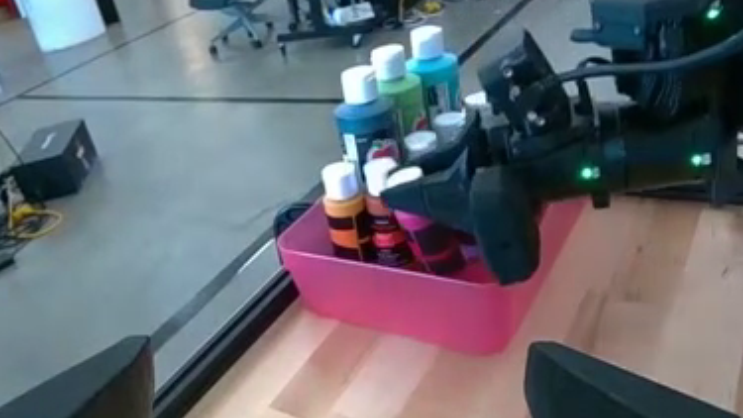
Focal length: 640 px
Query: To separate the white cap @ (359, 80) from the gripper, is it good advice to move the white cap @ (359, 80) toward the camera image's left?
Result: no
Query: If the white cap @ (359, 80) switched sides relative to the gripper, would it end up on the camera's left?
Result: yes
